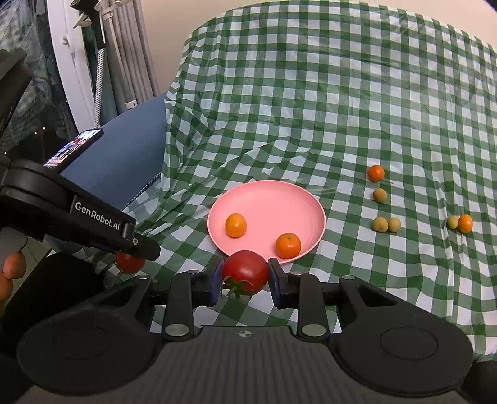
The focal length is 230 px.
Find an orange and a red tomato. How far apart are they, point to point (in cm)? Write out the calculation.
Orange: pixel (289, 246), depth ≈ 32.8 cm
Red tomato: pixel (242, 265), depth ≈ 12.5 cm
Difference across the image ≈ 6.8 cm
Depth difference = 32.8 - 12.5 = 20.3 cm
Total distance = √(difference across the image² + depth difference²) = √(6.8² + 20.3²) = 21.4 cm
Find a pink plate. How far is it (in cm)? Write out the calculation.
Location: (275, 208)
Edge pixels: (210, 211), (324, 228)
Span in pixels = √((324 - 210)² + (228 - 211)²) = 115 px
Actual span ≈ 19.6 cm
Distance = focal length · actual span / span in pixels = 230 · 19.6 / 115 = 39.2 cm
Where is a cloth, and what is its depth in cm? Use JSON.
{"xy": [307, 94], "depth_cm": 57.0}
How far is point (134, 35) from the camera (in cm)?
74.1
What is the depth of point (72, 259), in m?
0.31
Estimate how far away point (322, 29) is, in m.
0.49
